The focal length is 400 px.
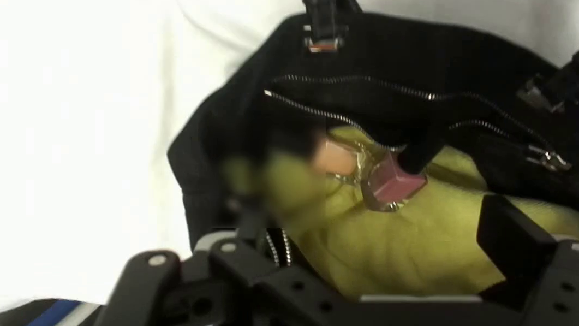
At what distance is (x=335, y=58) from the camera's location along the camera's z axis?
23.6cm

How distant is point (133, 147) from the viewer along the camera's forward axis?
378 millimetres

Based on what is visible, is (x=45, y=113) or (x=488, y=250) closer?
(x=488, y=250)

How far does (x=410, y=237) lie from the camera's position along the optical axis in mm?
298

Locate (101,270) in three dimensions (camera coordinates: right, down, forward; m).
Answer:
(-0.213, 0.121, 0.463)

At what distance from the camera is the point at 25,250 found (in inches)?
18.79

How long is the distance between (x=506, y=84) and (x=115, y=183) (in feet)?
1.154

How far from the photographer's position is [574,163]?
228mm

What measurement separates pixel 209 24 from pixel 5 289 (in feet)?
1.488

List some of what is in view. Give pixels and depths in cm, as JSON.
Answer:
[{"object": "pink nail polish", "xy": [397, 185], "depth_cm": 27.6}, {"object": "peach nail polish", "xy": [339, 159], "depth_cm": 28.7}]

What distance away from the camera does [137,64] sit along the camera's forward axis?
340mm

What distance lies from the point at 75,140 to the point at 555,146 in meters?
0.396

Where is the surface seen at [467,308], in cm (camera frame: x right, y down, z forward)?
(4.2, 3.4, 9.3)

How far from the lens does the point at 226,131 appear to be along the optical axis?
223 mm

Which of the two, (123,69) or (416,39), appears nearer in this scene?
(416,39)

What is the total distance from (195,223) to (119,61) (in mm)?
210

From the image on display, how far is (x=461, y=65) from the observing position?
0.226 m

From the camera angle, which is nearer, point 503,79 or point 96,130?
point 503,79
